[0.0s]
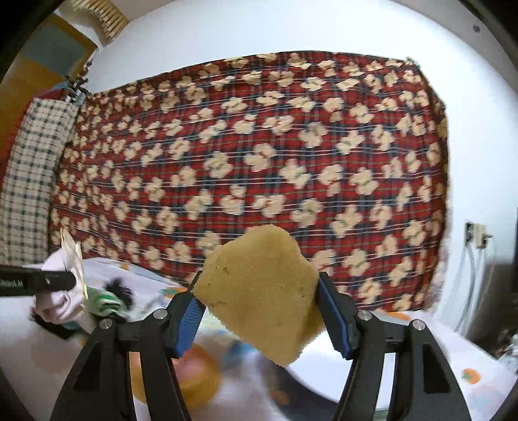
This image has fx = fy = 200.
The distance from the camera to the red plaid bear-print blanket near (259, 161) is 0.485 m.
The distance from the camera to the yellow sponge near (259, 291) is 0.094 m.
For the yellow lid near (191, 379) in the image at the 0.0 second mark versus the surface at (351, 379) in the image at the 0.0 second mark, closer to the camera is the surface at (351, 379) in the image at the 0.0 second mark.
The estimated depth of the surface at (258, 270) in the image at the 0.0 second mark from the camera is 0.096 m.
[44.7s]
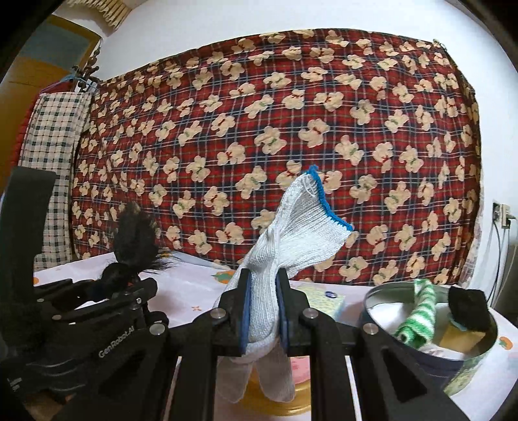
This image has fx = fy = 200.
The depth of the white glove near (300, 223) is 0.129 m.
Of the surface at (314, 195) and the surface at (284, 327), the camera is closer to the surface at (284, 327).
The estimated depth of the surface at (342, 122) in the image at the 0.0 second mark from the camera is 0.469 m.
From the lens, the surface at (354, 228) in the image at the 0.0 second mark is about 0.462 m away.
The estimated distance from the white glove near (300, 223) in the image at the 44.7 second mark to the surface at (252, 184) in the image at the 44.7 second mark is 0.372 m.
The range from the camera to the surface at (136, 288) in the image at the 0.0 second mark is 0.448 m.
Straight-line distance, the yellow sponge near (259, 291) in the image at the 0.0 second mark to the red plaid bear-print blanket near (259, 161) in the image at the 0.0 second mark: 0.433 m.
